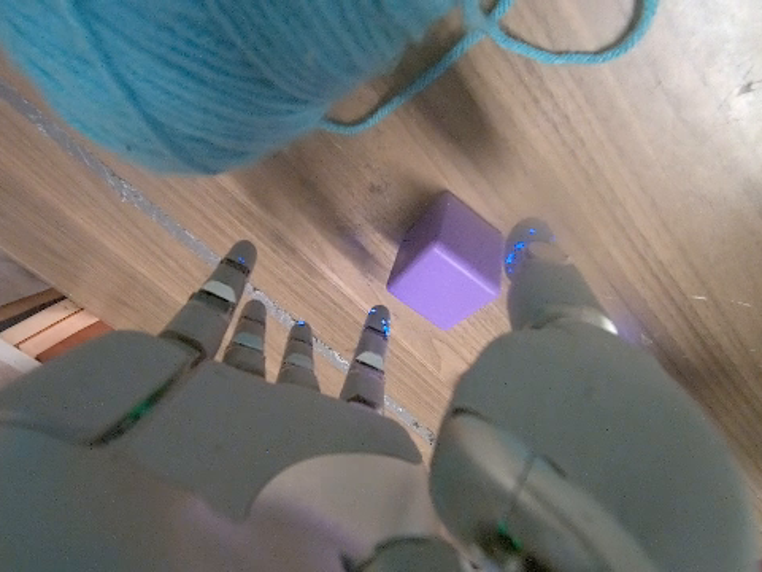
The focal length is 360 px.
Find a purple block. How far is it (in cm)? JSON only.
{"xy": [450, 278], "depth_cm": 16.3}
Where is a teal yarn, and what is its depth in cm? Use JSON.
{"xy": [219, 72], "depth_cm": 8.1}
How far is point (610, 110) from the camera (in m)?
0.137
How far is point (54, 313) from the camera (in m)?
0.415
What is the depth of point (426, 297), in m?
0.175
